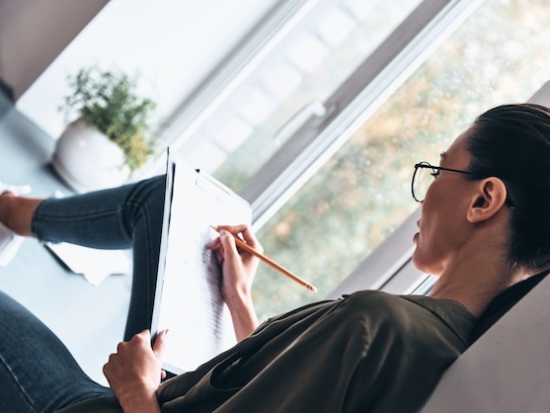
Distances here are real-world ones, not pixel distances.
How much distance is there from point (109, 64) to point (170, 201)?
822 millimetres

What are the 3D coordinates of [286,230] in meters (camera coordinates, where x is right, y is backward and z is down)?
(0.03, -2.02, 0.06)

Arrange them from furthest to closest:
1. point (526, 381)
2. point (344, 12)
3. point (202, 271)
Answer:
point (344, 12), point (202, 271), point (526, 381)

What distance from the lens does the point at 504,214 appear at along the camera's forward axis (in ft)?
3.64

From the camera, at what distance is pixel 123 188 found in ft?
4.99

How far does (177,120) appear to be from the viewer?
217cm

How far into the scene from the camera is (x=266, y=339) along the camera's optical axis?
105 cm

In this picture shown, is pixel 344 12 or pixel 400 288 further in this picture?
pixel 344 12

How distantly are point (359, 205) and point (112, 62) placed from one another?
27.2 inches

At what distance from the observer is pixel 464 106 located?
193cm

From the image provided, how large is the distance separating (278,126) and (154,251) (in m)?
0.79

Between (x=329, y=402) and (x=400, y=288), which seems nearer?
(x=329, y=402)

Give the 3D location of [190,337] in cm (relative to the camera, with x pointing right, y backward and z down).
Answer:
(-13, -130, 20)

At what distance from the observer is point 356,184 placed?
1.98 meters

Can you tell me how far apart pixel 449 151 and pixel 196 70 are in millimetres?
1060

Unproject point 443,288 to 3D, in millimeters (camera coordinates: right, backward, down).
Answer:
(221, -1119, 107)

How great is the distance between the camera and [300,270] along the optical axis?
1991mm

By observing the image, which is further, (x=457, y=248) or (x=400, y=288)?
(x=400, y=288)

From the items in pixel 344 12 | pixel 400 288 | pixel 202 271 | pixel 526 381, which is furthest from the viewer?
pixel 344 12

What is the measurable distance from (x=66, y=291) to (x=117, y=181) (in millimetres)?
380

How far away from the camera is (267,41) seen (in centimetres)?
213

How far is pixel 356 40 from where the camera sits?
2089mm

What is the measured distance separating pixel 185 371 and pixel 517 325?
0.58m
